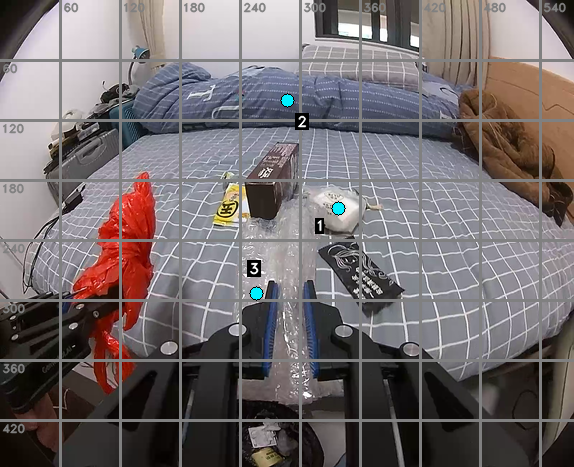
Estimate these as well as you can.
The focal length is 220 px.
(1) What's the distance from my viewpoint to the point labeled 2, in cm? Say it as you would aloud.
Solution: Seventy-four centimetres.
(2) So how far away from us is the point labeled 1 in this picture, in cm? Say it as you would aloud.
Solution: Thirty-three centimetres.
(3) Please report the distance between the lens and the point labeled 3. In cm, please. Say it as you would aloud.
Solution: Fifteen centimetres.
